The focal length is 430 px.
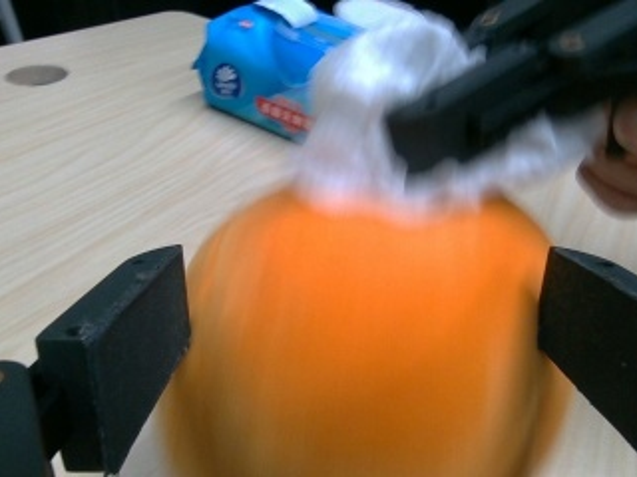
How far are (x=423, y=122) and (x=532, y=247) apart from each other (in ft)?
0.159

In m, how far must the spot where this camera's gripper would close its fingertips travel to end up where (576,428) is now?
0.147

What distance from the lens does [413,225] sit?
108 mm

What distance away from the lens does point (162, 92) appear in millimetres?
392

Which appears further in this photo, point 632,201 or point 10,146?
point 10,146

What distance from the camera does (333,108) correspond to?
0.104 m

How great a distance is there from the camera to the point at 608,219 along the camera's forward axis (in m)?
0.309

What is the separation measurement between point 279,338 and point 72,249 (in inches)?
7.42

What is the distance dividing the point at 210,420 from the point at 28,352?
132 mm

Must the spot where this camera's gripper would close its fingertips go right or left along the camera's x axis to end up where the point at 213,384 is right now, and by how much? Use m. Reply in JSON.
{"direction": "left", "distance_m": 0.036}

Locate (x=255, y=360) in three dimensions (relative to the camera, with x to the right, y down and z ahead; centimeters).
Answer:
(-1.5, 2.9, 10.3)

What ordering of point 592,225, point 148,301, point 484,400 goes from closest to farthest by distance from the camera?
point 148,301
point 484,400
point 592,225

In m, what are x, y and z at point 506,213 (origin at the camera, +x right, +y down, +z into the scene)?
(0.053, -0.007, 0.122)

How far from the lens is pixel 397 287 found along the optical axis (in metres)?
0.101

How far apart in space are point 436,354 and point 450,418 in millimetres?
15

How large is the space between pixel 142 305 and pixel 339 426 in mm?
52

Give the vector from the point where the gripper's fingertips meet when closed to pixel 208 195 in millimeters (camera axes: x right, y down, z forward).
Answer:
(-84, -36, 173)

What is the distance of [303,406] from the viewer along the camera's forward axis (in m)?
0.098

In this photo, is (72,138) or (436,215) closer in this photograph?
(436,215)

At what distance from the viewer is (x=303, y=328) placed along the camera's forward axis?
10.1 cm

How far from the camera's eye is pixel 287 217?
115 mm

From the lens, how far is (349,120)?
104 millimetres

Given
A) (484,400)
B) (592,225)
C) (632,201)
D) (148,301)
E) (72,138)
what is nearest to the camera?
(148,301)

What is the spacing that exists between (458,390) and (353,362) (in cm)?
2.5

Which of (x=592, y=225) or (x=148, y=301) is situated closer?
(x=148, y=301)

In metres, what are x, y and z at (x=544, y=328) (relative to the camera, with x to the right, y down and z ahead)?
(0.049, 0.020, 0.092)

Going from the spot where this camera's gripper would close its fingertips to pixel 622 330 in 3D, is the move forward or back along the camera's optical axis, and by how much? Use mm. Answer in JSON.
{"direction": "back", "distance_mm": 42}
